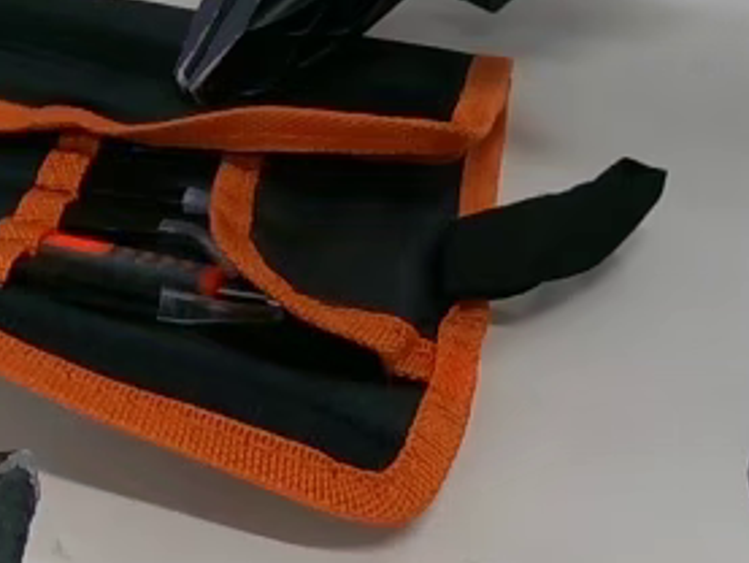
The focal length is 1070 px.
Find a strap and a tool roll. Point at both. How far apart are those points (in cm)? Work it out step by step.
Strap: at (515, 247), depth ≈ 22.1 cm
Tool roll: at (258, 288), depth ≈ 21.0 cm
Gap in the image plane ≈ 5.3 cm
Depth gap = 22.1 - 21.0 = 1.1 cm
Straight-line distance = sqrt(gap in the image plane^2 + depth gap^2) = sqrt(5.3^2 + 1.1^2) = 5.4 cm
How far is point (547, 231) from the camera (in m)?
0.222
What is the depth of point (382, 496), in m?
0.183
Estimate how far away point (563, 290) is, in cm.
21.9
